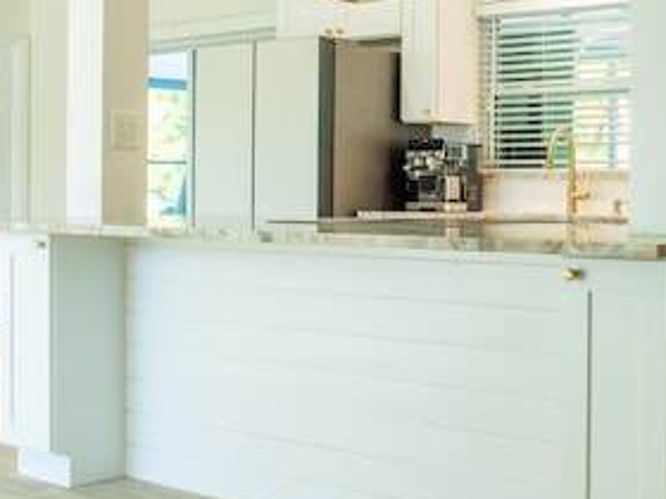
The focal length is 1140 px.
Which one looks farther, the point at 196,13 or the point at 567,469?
the point at 196,13

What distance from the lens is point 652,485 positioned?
2430 mm

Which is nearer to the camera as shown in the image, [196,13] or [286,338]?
[286,338]

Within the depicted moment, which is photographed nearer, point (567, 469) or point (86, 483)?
point (567, 469)

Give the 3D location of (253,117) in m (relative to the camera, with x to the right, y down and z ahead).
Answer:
(-0.40, -0.68, 5.92)

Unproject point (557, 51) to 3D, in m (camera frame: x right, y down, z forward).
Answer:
(1.14, -1.01, 5.66)

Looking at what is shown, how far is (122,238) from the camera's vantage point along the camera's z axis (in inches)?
159

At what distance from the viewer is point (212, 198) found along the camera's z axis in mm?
6101

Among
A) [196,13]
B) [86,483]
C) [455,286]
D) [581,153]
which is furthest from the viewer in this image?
[196,13]

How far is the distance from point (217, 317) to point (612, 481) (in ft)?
5.33

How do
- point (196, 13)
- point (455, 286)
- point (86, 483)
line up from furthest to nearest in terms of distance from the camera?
point (196, 13), point (86, 483), point (455, 286)

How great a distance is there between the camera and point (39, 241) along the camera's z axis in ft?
12.9

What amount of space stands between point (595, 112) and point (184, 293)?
8.52 ft

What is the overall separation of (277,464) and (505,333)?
0.96m

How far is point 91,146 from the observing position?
4078 mm

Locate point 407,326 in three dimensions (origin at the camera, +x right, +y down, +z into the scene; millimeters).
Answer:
(211, 216, 3196)

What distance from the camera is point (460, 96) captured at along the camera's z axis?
5.85 m

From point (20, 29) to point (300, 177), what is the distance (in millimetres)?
3732

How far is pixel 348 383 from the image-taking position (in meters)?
3.37

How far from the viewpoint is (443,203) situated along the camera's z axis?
5.73 meters

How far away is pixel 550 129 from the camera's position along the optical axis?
574cm

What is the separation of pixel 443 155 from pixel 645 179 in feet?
10.5

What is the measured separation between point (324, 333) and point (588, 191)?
253 cm
